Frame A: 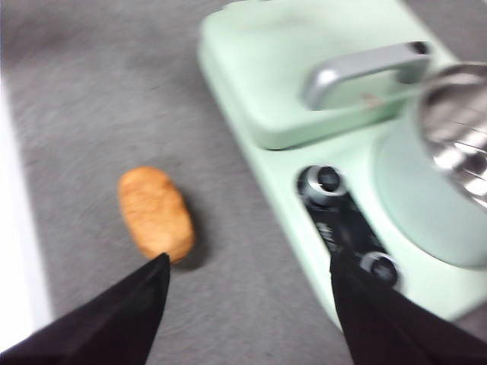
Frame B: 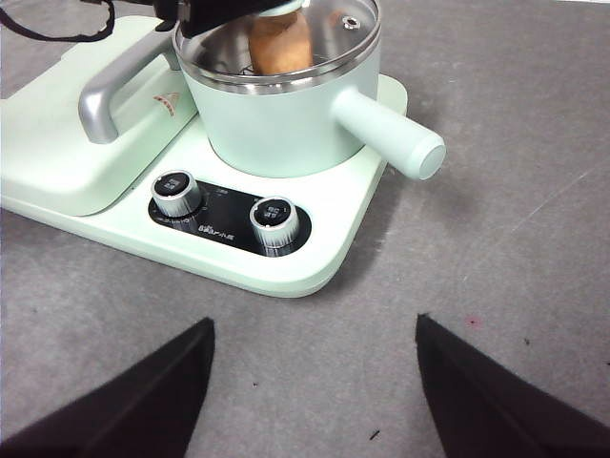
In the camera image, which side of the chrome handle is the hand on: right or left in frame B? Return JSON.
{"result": "right"}
